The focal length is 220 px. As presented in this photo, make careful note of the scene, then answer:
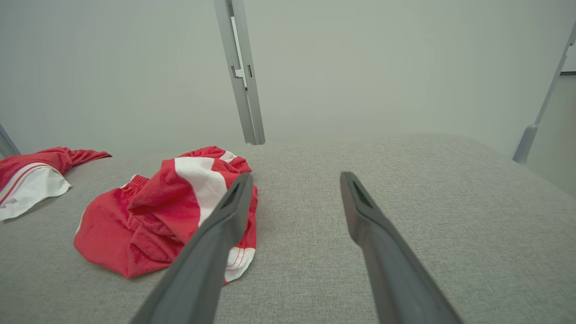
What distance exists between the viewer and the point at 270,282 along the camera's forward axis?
0.205 m

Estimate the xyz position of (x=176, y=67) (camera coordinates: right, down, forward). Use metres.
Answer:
(-0.356, -0.300, 0.702)

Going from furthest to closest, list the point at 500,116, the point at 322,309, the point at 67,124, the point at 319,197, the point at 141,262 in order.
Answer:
the point at 67,124, the point at 500,116, the point at 319,197, the point at 141,262, the point at 322,309

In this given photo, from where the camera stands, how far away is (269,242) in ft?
0.796

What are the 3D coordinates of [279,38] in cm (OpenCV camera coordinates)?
(-2.5, -35.9, 64.3)

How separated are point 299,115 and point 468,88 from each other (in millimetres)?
540

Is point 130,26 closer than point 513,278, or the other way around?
point 513,278

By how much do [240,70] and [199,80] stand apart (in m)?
0.144

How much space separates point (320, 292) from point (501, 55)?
2.849 ft

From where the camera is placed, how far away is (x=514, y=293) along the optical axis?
17.6cm

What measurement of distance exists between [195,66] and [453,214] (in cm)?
75.3

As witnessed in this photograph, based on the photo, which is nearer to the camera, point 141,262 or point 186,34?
point 141,262

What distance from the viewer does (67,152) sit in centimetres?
49.1

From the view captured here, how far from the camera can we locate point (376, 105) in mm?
725

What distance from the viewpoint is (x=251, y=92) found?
72.7cm

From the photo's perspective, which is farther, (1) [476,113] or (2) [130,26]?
(1) [476,113]

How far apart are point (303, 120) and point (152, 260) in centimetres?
62.1

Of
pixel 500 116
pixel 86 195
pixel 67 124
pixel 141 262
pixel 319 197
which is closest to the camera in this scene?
pixel 141 262

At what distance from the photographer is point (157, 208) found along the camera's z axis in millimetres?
217

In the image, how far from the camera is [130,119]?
79.8 cm

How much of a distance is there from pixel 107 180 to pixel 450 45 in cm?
91.7

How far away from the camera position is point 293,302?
0.622ft

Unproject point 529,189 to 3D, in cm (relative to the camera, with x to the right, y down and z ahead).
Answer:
(32.8, 3.9, 28.8)
